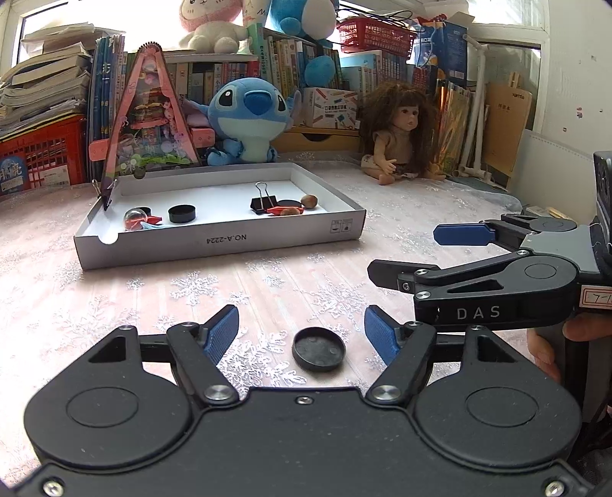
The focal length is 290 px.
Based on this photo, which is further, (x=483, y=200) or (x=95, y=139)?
(x=483, y=200)

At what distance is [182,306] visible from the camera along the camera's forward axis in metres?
0.198

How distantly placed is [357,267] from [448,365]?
13.4 cm

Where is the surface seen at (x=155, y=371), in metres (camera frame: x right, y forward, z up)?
(-0.090, 0.142, -0.079)

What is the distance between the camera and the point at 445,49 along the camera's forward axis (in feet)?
2.117

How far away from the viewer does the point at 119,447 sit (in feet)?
0.115

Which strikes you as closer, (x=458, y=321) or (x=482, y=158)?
(x=458, y=321)

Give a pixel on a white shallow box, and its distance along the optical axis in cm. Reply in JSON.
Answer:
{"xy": [214, 242], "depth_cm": 25.3}

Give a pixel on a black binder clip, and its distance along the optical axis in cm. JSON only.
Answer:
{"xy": [263, 202], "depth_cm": 36.2}

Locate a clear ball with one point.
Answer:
(134, 219)

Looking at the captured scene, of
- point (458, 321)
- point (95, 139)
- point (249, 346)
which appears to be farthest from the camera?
point (95, 139)

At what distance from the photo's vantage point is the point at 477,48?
0.639m

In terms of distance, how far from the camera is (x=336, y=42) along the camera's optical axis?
2.086ft

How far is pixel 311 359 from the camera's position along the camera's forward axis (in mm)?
164

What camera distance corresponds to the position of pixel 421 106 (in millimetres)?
563

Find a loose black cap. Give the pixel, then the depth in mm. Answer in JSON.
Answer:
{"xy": [318, 349], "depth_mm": 172}

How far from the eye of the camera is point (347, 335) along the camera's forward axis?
192 millimetres

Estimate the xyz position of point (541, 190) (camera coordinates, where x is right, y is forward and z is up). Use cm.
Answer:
(67.1, 59.0, 14.3)

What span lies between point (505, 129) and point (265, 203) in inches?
31.50

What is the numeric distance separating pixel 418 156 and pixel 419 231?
331mm

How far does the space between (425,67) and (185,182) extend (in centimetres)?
74.8
